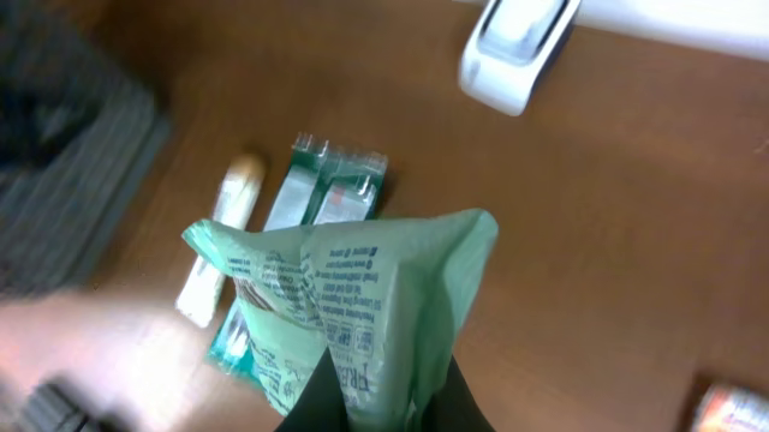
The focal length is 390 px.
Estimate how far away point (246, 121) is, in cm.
59.0
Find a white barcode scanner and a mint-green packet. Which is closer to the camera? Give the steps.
White barcode scanner: at (522, 29), depth ≈ 41.9 cm
Mint-green packet: at (393, 292), depth ≈ 6.8 cm
Comparison: 6.8 < 41.9
Closer to the camera: mint-green packet
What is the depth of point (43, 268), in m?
0.531
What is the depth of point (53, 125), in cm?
47.2
